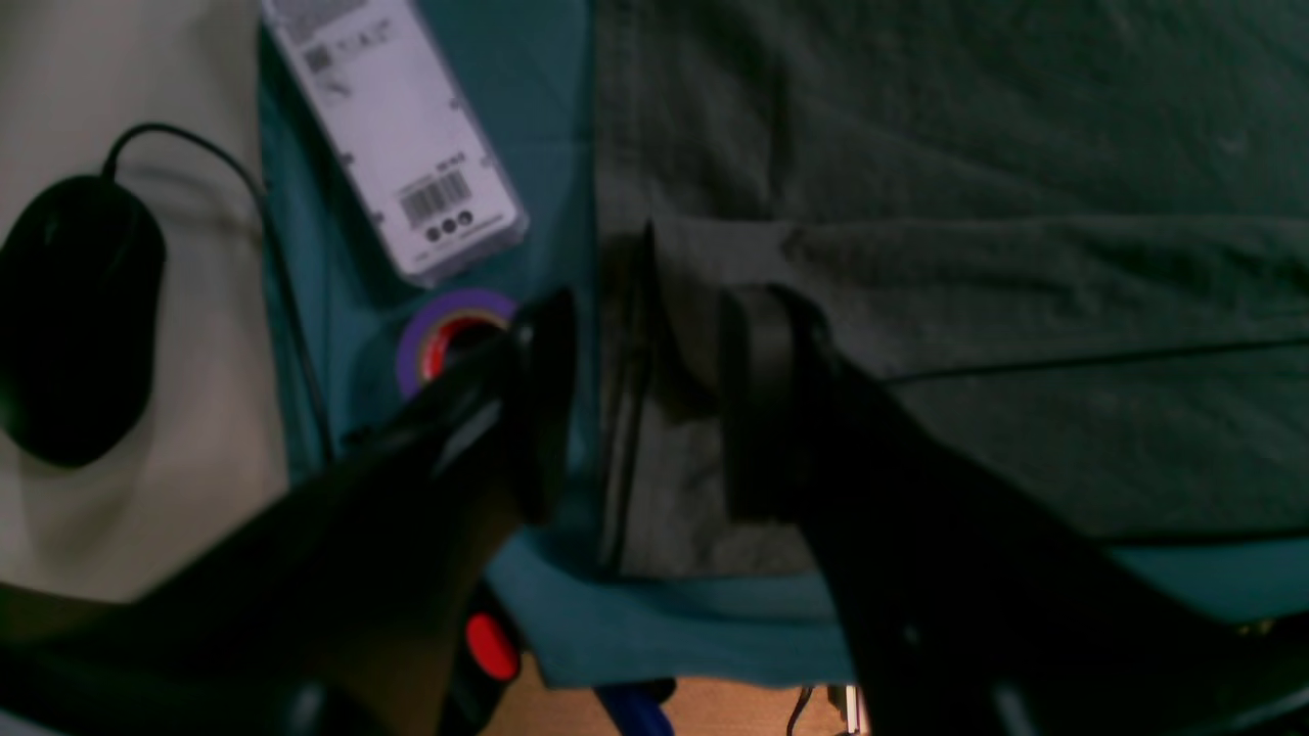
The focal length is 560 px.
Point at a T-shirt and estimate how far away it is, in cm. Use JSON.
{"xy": [972, 205], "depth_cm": 19.4}
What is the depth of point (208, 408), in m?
0.21
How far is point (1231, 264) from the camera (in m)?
0.19
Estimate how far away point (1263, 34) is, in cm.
19.0
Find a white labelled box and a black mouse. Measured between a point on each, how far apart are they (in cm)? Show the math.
White labelled box: pixel (400, 134), depth: about 19.0 cm
Black mouse: pixel (71, 307), depth: about 19.8 cm
Gap in the image plane: about 13.8 cm
Depth gap = 19.8 - 19.0 = 0.8 cm
Total distance = sqrt(gap in the image plane^2 + depth gap^2) = sqrt(13.8^2 + 0.8^2) = 13.8 cm
